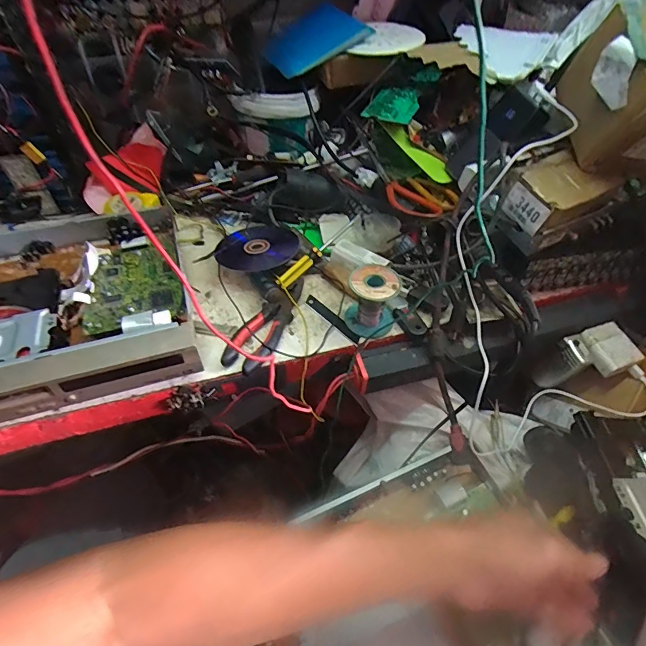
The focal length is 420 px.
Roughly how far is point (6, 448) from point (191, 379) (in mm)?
208

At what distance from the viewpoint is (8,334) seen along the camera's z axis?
44.0cm

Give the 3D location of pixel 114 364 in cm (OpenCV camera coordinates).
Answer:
(-20.7, 4.1, 41.4)

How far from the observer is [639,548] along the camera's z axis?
395 millimetres

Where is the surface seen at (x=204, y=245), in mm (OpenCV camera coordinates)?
(-177, -116, 623)

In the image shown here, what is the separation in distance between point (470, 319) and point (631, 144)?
0.843 ft

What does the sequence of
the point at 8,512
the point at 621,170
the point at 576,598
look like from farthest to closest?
1. the point at 8,512
2. the point at 621,170
3. the point at 576,598

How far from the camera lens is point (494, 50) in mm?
580

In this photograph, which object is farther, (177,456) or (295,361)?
(177,456)

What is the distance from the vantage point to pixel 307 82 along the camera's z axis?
635 mm

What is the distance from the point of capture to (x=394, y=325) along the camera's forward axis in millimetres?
518

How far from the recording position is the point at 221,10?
25.63 inches

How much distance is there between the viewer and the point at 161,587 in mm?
271

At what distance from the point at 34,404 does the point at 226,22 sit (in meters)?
0.625

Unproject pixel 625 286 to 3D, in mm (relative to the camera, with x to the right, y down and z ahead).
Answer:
(404, -49, 557)

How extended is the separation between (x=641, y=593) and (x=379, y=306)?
0.394 meters

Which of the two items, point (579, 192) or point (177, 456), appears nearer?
point (579, 192)

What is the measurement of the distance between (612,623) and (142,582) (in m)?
0.466

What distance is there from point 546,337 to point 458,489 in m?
0.223

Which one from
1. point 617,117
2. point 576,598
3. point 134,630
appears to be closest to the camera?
point 134,630

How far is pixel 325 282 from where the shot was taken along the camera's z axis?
1.911ft

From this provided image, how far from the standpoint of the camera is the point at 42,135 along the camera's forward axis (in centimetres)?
58.3

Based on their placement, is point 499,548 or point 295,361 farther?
point 295,361
